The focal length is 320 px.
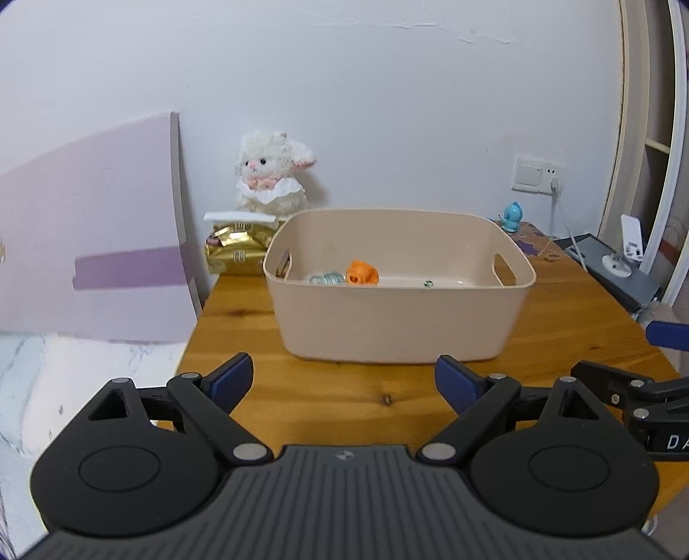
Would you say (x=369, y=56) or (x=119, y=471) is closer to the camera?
(x=119, y=471)

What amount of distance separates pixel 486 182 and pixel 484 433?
0.774 m

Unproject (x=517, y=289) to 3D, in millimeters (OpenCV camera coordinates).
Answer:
(172, 7, 289)

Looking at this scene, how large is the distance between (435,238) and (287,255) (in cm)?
22.4

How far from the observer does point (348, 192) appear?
715 mm

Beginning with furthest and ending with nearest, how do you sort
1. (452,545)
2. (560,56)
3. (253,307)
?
(560,56) > (253,307) > (452,545)

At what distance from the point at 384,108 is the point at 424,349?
1.715 feet

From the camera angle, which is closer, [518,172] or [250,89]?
[250,89]

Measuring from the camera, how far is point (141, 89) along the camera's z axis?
52.5 centimetres

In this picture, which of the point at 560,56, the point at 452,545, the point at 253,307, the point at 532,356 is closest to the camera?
the point at 452,545

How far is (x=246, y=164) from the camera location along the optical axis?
0.563 metres

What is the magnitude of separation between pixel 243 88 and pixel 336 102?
201 mm

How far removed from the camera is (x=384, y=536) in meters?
0.038

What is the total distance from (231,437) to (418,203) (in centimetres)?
73.9

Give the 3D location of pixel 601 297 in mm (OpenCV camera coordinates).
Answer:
(491, 29, 471)

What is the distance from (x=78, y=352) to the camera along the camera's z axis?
2.242ft

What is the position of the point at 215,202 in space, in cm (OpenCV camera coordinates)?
(-30.7, -19.0, 70.1)

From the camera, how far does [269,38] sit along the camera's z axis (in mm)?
511

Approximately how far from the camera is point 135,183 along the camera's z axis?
57.8 centimetres

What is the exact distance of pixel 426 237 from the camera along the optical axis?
48.0cm

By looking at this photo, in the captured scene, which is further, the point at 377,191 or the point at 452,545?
the point at 377,191

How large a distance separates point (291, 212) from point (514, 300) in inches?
17.19

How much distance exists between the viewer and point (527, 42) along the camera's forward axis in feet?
1.679
